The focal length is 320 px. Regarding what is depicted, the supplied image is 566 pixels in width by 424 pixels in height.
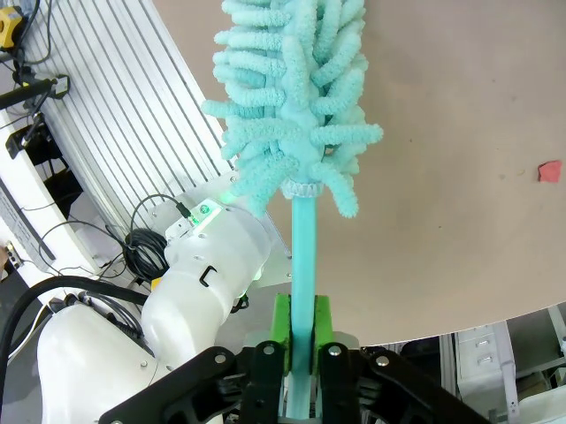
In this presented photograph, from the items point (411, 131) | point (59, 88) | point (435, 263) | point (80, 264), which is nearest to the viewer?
point (411, 131)

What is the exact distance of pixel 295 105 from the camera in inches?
4.29

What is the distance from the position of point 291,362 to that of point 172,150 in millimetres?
499

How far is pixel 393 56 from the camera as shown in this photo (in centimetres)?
24.5

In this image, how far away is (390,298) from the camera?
0.40m

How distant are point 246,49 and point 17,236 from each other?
90.4 cm

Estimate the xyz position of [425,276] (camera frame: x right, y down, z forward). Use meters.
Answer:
(0.181, 0.068, 0.362)

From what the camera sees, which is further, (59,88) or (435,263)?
(59,88)

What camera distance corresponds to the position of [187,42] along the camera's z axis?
30.1 centimetres

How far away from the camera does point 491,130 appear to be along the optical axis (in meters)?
0.24

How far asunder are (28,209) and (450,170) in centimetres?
84.3

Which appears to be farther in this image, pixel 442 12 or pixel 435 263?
pixel 435 263

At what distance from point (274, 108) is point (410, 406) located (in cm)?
11.4

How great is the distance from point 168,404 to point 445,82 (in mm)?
298

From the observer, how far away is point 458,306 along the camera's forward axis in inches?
14.45

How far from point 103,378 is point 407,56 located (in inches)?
16.75

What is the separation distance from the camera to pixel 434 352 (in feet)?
4.75

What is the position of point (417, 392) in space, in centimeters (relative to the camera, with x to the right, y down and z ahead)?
(4.4, 5.3, 8.4)

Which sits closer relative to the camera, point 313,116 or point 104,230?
point 313,116

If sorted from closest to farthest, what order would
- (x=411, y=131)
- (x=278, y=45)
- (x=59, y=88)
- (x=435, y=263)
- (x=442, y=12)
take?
1. (x=278, y=45)
2. (x=442, y=12)
3. (x=411, y=131)
4. (x=435, y=263)
5. (x=59, y=88)

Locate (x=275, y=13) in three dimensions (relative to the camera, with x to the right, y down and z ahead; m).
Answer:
(-0.001, -0.080, 0.107)

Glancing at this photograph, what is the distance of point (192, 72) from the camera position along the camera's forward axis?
32.0 cm

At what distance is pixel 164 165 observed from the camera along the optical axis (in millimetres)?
575
